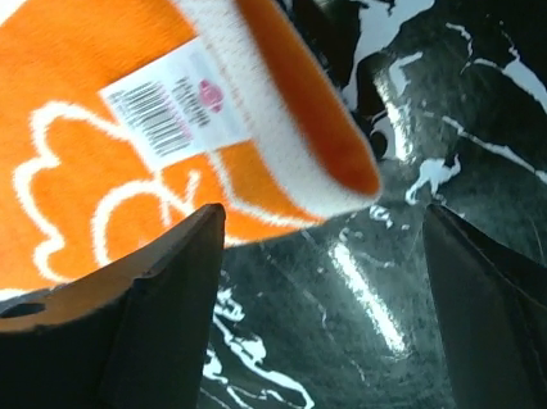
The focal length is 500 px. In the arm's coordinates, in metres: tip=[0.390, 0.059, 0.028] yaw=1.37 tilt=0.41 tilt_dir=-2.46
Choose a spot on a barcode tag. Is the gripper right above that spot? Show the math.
Barcode tag: pixel (176, 109)
Going straight down, the gripper lands at: (322, 215)
Error right in the image ≈ -0.046 m
Error up in the image ≈ 0.026 m
Image right, in the arm's axes = (cos(yaw), sin(yaw)) = (cos(1.37), sin(1.37)) = (0.199, 0.980)
Image up, in the arm's axes = (-sin(yaw), cos(yaw)) = (-0.980, 0.199)
Move = error right × image right + error up × image up = -0.046 × (0.199, 0.980) + 0.026 × (-0.980, 0.199) = (-0.035, -0.040) m
Goal = tip + move = (0.390, 0.059) + (-0.035, -0.040) = (0.355, 0.019) m
Distance to move = √((-0.035)² + (-0.040)²) = 0.053 m
Lined up (within 0.02 m)? 0.053 ≥ 0.02, so no
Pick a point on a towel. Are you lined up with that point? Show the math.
Towel: pixel (113, 81)
Going straight down, the gripper lands at: (322, 215)
Error right in the image ≈ -0.069 m
Error up in the image ≈ 0.031 m
Image right, in the arm's axes = (cos(yaw), sin(yaw)) = (cos(1.37), sin(1.37)) = (0.199, 0.980)
Image up, in the arm's axes = (-sin(yaw), cos(yaw)) = (-0.980, 0.199)
Move = error right × image right + error up × image up = -0.069 × (0.199, 0.980) + 0.031 × (-0.980, 0.199) = (-0.044, -0.061) m
Goal = tip + move = (0.390, 0.059) + (-0.044, -0.061) = (0.346, -0.002) m
Distance to move = √((-0.044)² + (-0.061)²) = 0.075 m
Lined up (within 0.02 m)? 0.075 ≥ 0.02, so no
